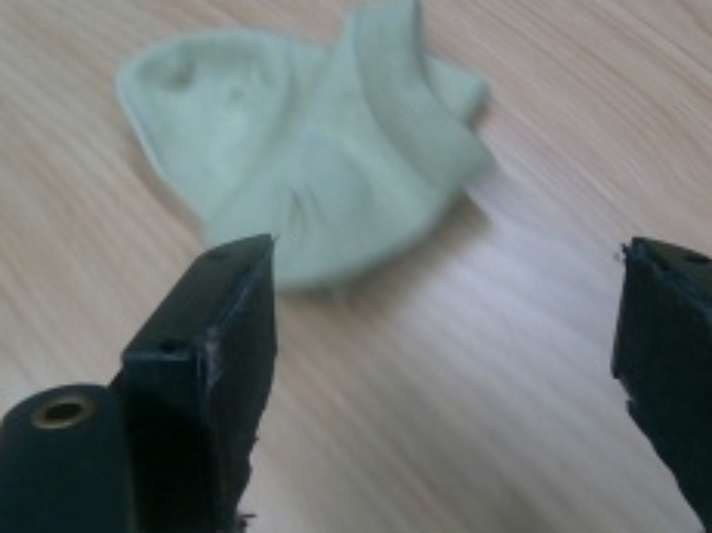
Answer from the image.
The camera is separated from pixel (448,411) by 15.7 centimeters.
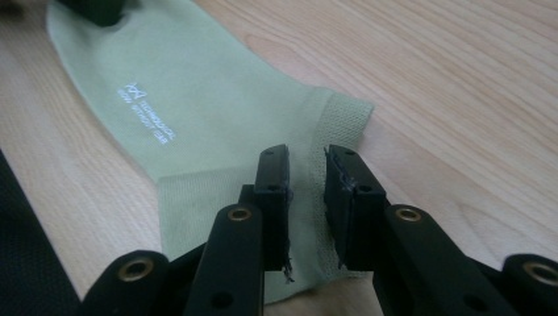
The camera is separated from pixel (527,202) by 10.9 centimeters.
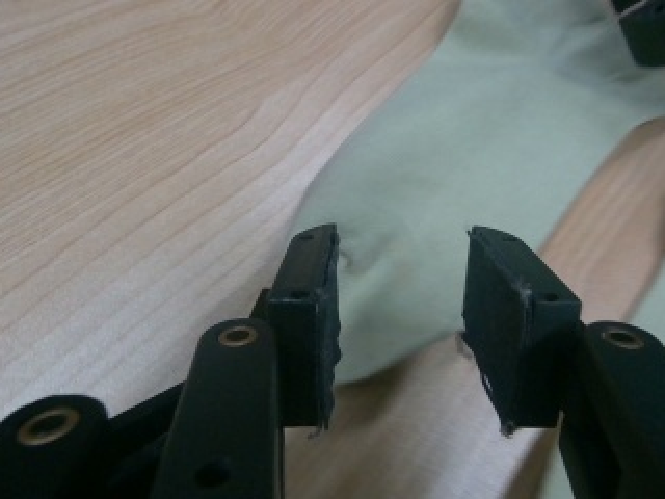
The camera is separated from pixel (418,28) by 18.3 centimeters.
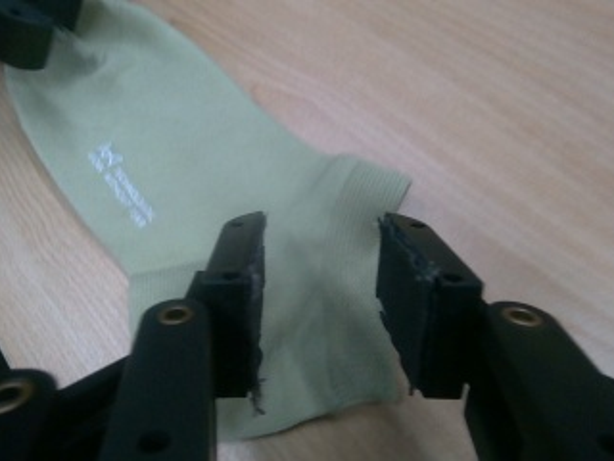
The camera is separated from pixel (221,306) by 7.5 centimeters.
